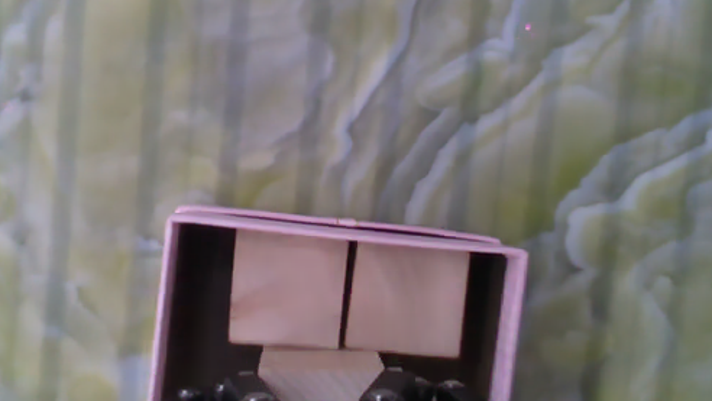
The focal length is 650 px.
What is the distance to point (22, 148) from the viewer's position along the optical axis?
0.38 meters

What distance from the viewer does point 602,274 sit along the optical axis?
40.5cm

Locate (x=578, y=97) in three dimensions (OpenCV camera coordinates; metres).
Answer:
(0.132, -0.061, 0.397)

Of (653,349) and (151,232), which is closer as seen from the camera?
(151,232)

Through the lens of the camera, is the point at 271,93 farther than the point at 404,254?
Yes

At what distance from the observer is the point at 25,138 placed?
14.79 inches

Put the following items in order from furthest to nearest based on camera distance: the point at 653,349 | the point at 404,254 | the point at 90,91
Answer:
the point at 653,349 → the point at 90,91 → the point at 404,254

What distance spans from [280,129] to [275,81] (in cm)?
2.8

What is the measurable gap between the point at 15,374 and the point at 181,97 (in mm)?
192

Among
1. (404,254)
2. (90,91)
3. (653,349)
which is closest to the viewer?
(404,254)

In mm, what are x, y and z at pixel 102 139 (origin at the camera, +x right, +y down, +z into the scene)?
(-149, -36, 379)

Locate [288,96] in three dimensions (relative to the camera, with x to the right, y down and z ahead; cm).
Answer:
(-4.0, -6.2, 38.5)

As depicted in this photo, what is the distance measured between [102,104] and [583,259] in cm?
30.2

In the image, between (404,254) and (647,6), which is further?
(647,6)

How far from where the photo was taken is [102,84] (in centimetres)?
37.7

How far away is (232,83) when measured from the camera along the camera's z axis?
38.2cm

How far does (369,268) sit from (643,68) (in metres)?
0.21

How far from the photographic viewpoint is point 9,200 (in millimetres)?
377

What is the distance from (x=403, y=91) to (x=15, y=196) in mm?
236

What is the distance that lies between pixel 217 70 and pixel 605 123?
23.3 cm

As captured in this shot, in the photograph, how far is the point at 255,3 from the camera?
38.0cm

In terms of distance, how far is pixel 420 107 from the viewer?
0.39 metres

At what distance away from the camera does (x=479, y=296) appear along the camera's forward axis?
1.182 ft
